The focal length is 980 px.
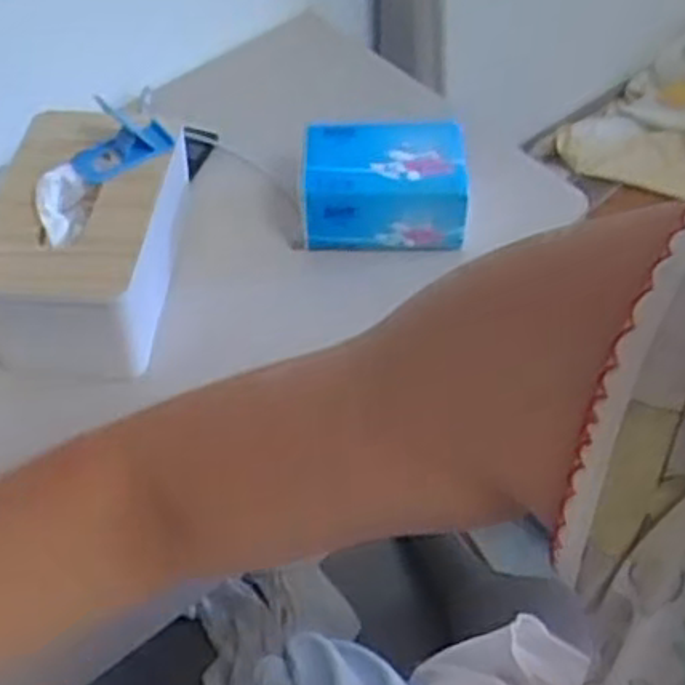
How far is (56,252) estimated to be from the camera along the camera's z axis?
2.378ft

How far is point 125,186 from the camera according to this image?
76.1 cm

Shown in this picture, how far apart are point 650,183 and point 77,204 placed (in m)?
0.825

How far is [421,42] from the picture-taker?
1.155 metres

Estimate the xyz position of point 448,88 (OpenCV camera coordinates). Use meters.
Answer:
(0.135, -0.323, 1.245)

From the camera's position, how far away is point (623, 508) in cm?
26.0

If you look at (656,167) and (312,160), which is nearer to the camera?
(312,160)

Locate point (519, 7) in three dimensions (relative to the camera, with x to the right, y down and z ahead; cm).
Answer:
(22.5, -42.6, 124.2)

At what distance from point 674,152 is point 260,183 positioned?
696 millimetres

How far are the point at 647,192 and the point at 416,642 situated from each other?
2.774 ft

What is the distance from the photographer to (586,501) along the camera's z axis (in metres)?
0.266

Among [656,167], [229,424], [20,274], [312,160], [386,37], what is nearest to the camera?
[229,424]

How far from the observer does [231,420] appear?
0.355m

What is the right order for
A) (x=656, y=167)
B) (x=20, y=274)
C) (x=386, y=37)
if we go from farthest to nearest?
(x=656, y=167) > (x=386, y=37) > (x=20, y=274)

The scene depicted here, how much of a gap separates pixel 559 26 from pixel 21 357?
892 millimetres

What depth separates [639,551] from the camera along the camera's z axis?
25.9 centimetres

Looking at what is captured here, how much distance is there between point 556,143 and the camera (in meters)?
1.330

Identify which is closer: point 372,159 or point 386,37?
point 372,159

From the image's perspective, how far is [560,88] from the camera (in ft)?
4.582

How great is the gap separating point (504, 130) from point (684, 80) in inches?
9.91

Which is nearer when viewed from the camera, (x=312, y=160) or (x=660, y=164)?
(x=312, y=160)

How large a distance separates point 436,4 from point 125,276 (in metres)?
0.608

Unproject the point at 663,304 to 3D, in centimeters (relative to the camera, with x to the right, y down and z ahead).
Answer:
(8.0, -0.9, 24.8)
